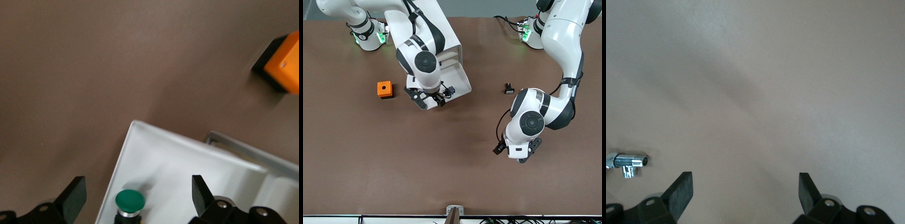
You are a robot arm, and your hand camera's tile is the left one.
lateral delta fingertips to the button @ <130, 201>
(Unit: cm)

Left: 1.4 centimeters.

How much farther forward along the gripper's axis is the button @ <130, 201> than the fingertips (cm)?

5.6 centimeters.

